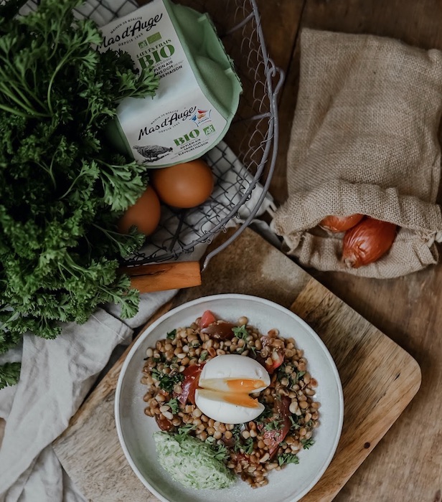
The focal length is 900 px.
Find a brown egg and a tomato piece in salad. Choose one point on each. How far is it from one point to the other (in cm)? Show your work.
Brown egg: at (184, 183), depth ≈ 82.2 cm
Tomato piece in salad: at (189, 384), depth ≈ 83.6 cm
Gap across the image ≈ 18.4 cm
Depth gap = 83.6 − 82.2 = 1.4 cm
Distance = √(gap across the image² + depth gap²) = √(18.4² + 1.4²) = 18.5 cm
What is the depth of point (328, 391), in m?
0.847
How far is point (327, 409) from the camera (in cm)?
84.7
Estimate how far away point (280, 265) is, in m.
0.879
